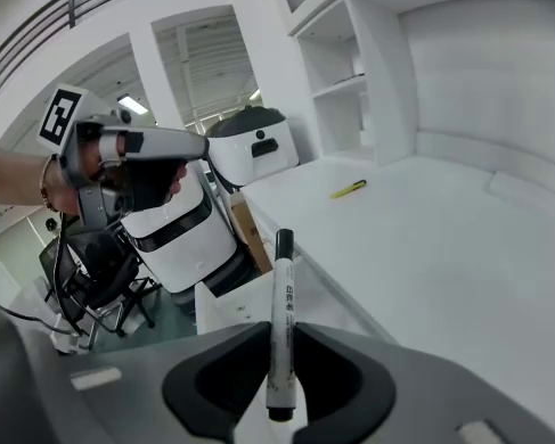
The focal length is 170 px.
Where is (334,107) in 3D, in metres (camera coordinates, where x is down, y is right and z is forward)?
(-0.469, 0.225, 0.616)

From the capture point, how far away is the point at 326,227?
268 millimetres

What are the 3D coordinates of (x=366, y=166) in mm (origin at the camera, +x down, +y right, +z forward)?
(-173, 268, 480)

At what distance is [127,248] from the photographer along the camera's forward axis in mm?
1189

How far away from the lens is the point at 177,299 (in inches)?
39.93

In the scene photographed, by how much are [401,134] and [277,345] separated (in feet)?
2.106

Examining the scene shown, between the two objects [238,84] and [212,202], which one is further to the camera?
[238,84]

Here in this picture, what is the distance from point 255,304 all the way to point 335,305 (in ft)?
0.464

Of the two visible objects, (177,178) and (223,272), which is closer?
(177,178)

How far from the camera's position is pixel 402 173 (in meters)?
0.379

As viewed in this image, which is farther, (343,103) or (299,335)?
(343,103)

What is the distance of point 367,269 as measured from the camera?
17.5 cm

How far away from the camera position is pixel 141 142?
5.05 inches

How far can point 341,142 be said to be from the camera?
68.7 centimetres

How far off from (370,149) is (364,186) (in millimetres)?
365

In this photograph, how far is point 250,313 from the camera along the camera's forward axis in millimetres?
281

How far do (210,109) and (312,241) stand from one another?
21.119 feet

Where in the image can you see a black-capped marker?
[280,305]
